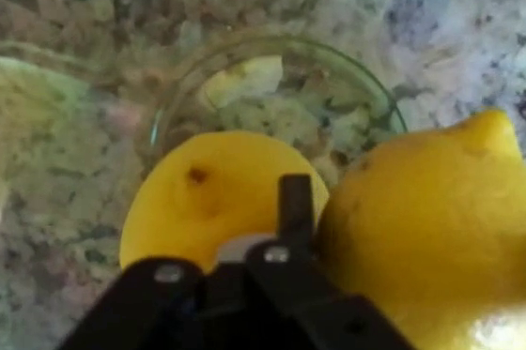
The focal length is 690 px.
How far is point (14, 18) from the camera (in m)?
0.229
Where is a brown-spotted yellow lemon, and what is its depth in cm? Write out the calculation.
Location: (204, 198)
Edges: (118, 250), (300, 154)
Apparent span = sqrt((300 - 118)**2 + (250 - 154)**2) = 206 px
Real span ~ 5.4 cm
Distance = focal length * real span / apparent span = 690 * 5.4 / 206 = 18.1 cm
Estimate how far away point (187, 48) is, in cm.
22.8
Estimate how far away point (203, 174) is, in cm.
17.6
